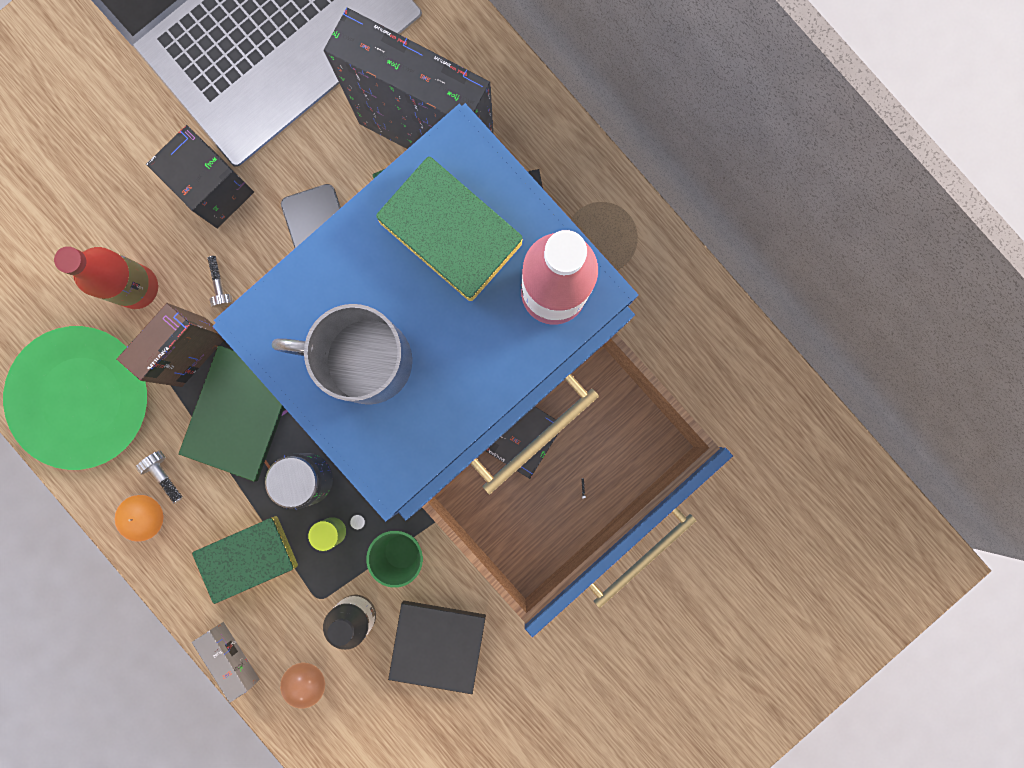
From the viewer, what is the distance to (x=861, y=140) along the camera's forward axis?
97.8 cm

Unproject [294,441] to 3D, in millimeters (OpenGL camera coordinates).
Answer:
(-286, -76, -1492)

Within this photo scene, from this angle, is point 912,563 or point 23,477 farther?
point 23,477

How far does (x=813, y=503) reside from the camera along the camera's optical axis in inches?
58.60

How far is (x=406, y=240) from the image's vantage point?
1.01 meters

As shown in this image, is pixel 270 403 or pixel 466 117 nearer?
pixel 466 117

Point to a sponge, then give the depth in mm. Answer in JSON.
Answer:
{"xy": [449, 228], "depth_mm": 1012}

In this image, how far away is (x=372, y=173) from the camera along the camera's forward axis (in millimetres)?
1508

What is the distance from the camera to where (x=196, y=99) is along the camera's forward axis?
1501mm

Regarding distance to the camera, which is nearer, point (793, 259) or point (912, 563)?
point (793, 259)

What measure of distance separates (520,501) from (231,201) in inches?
21.46

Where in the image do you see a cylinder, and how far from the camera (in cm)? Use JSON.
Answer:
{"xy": [327, 533], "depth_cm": 141.5}

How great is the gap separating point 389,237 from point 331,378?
0.14 metres

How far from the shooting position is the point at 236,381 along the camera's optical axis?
147.5 centimetres

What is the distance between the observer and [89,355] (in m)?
1.49

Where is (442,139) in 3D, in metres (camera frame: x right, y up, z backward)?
(-0.064, 0.226, -1.048)

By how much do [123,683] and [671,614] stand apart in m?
1.18

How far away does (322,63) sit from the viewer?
150.3 centimetres

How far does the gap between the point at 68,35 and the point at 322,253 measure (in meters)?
0.72
